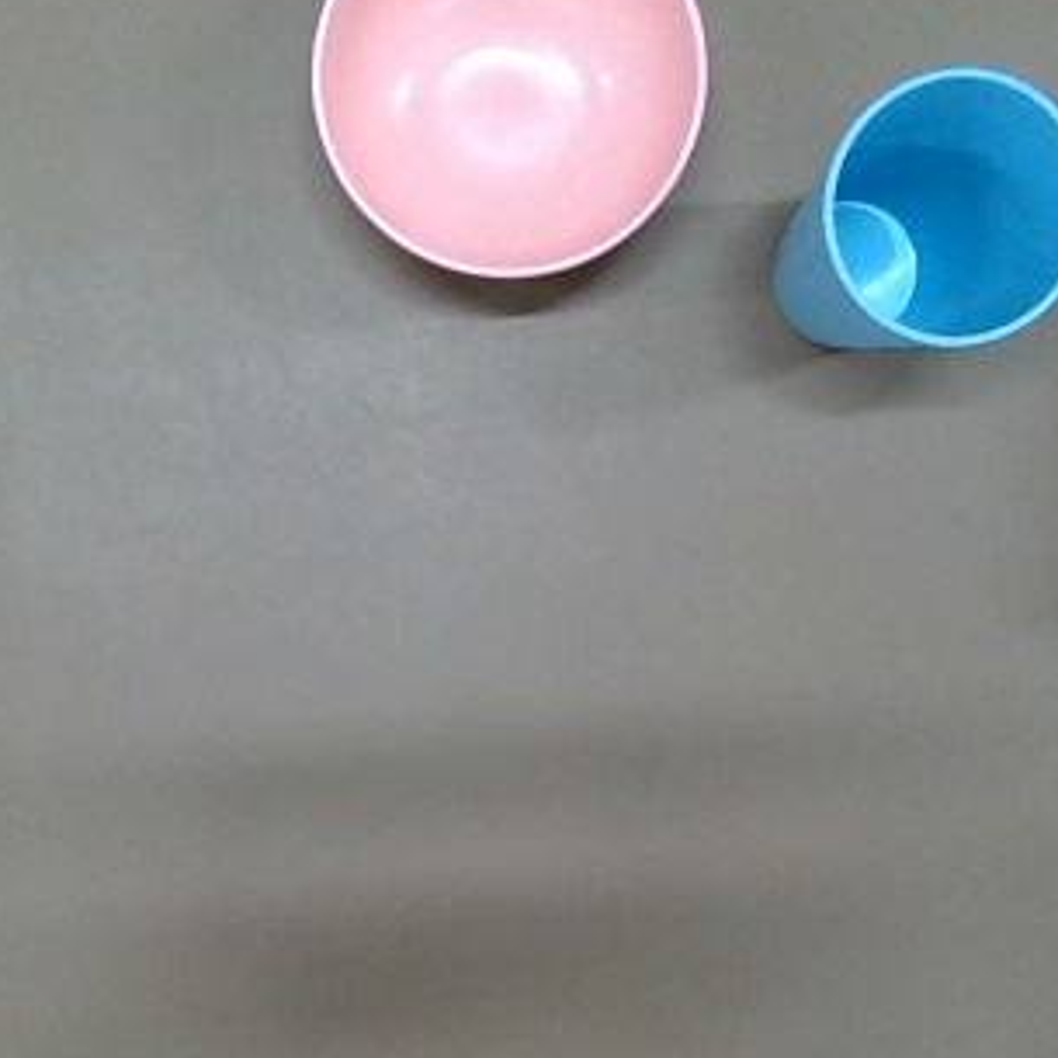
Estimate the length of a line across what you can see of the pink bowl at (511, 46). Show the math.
Actual size ≈ 13.4 cm
Opposite edges: (313, 72), (705, 72)
Size in pixels = 705 − 313 = 392 px
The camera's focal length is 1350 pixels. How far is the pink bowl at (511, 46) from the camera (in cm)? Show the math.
Distance = focal length × actual size ÷ size in pixels = 1350 × 13.4 ÷ 392 = 46.1 cm
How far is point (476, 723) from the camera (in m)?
0.536
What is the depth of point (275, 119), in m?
0.512
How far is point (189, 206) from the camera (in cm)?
51.6
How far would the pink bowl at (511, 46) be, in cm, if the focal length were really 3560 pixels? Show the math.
Distance = focal length × actual size ÷ size in pixels = 3560 × 13.4 ÷ 392 = 121.7 cm
